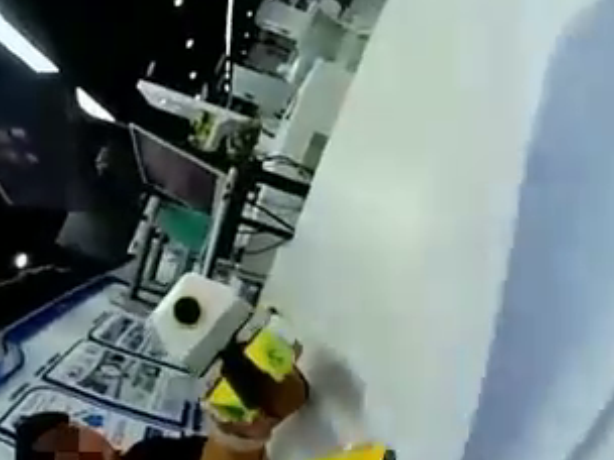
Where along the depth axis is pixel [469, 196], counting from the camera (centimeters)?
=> 22.0 cm.
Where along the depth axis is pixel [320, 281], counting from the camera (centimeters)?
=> 47.1 cm.
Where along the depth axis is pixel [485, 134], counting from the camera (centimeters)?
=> 22.4 cm.
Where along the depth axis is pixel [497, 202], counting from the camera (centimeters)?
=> 19.1 cm.
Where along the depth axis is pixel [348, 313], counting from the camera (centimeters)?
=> 34.6 cm.
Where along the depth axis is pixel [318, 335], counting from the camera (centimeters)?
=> 41.2 cm.
